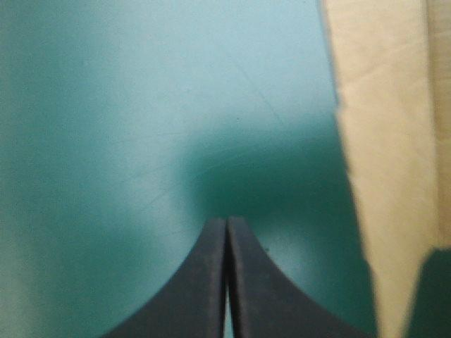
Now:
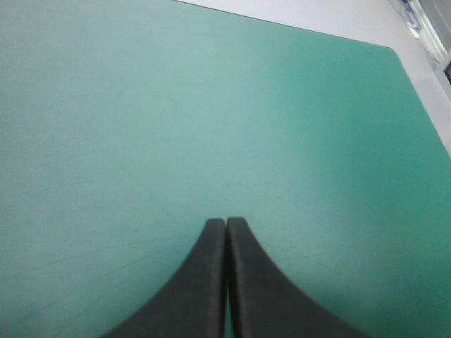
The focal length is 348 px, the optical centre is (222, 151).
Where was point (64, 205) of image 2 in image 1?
[168, 87]
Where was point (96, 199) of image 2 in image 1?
[197, 85]
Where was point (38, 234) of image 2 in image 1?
[144, 109]
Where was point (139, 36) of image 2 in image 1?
out of view
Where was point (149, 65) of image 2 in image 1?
out of view
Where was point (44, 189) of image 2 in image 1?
[150, 70]
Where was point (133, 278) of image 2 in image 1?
[227, 164]
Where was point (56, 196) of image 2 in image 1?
[161, 77]
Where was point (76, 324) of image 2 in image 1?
[172, 192]
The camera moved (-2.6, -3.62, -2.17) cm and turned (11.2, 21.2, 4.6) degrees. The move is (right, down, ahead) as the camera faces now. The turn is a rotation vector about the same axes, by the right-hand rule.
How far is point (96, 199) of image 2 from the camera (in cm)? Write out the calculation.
Same point in image 1: (197, 85)
Lens distortion: small
With the camera's turn undone = (197, 85) rotated by (-11.2, -21.2, -4.6) degrees = (56, 159)
Shift in x = 56 - 96 = -40 px
Pixels from centre = 56 - 222 = -166 px
Depth = (focal length × move right - pixels from centre × move ahead) / shift = (348 × (-2.6) - (-166) × (-2.17)) / (-40) = (-904.8 - 360.22) / (-40) = -1265.02 / (-40) = 31.6 cm
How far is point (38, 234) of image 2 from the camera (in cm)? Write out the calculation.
Same point in image 1: (144, 109)
Lens distortion: small
With the camera's turn undone = (144, 109) rotated by (-11.2, -21.2, -4.6) degrees = (-12, 190)
Shift in x = -12 - 38 = -50 px
Pixels from centre = -12 - 222 = -234 px
Depth = (focal length × move right - pixels from centre × move ahead) / shift = (348 × (-2.6) - (-234) × (-2.17)) / (-50) = (-904.8 - 507.78) / (-50) = -1412.58 / (-50) = 28.3 cm
